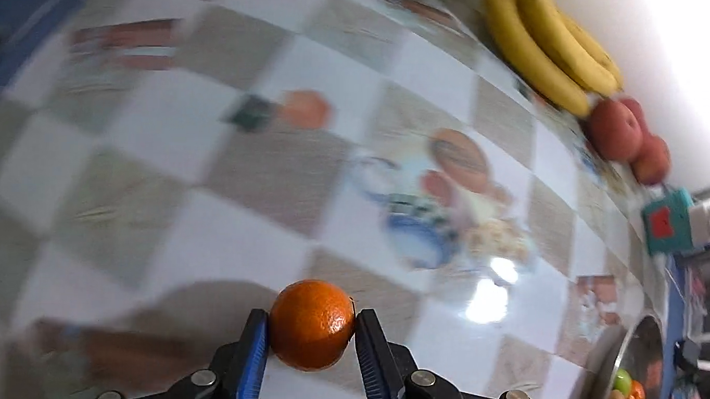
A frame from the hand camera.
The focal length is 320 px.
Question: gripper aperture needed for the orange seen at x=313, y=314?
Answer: 3.1 cm

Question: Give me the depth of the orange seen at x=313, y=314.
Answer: 11.1 cm

